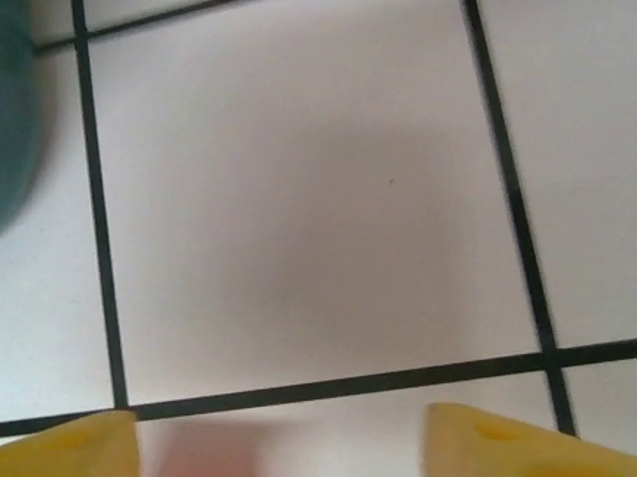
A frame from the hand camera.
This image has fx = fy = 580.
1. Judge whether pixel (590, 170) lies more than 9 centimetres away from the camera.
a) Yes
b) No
a) Yes
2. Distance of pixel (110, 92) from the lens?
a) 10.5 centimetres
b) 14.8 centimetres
b) 14.8 centimetres
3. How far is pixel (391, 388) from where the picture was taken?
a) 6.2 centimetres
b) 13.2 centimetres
b) 13.2 centimetres
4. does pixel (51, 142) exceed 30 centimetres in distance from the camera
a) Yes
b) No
b) No
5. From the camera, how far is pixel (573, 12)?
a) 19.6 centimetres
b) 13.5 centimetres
b) 13.5 centimetres
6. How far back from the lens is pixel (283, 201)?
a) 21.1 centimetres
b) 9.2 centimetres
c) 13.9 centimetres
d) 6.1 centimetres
c) 13.9 centimetres
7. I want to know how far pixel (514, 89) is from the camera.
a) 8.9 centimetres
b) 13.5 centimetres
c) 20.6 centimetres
b) 13.5 centimetres
